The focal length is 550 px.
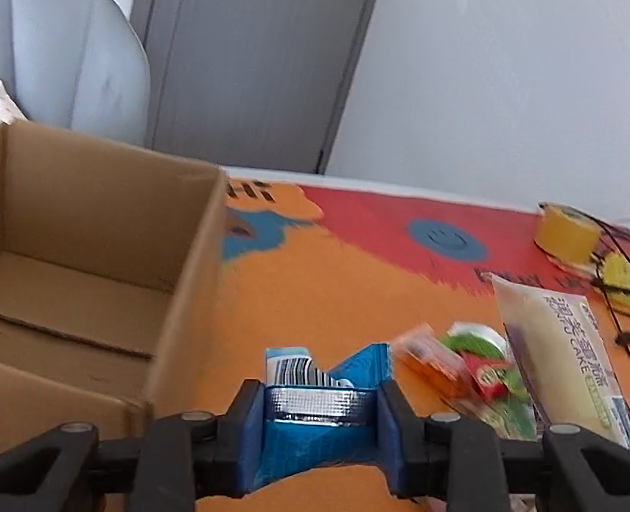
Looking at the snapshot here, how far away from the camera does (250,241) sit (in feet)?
1.50

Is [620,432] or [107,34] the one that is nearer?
[620,432]

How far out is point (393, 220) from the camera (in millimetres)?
577

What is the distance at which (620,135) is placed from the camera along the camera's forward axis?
3.076 ft

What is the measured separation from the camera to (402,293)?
0.45 metres

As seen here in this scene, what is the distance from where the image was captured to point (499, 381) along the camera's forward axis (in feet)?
1.05

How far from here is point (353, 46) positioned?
1.95m

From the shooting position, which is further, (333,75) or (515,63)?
(333,75)

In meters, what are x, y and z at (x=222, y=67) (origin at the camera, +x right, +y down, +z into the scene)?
(-0.326, -0.661, 1.830)

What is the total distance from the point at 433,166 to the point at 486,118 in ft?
0.81

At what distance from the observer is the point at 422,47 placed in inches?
62.34

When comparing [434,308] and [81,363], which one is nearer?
[81,363]

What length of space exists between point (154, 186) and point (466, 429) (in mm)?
261

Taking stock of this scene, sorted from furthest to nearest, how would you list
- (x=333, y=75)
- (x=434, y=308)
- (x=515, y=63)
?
(x=333, y=75)
(x=515, y=63)
(x=434, y=308)

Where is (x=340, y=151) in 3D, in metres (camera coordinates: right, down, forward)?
(0.098, -0.398, 2.067)

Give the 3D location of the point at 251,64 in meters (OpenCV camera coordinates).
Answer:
(-0.225, -0.679, 1.859)

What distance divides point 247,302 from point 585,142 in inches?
36.36

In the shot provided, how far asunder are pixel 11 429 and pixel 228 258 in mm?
277

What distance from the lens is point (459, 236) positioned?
58.6cm

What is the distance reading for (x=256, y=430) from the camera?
0.396 feet

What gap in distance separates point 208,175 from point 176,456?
0.24 metres

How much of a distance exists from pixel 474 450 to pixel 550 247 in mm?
586

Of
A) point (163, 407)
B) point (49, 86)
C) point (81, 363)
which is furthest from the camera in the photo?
point (49, 86)
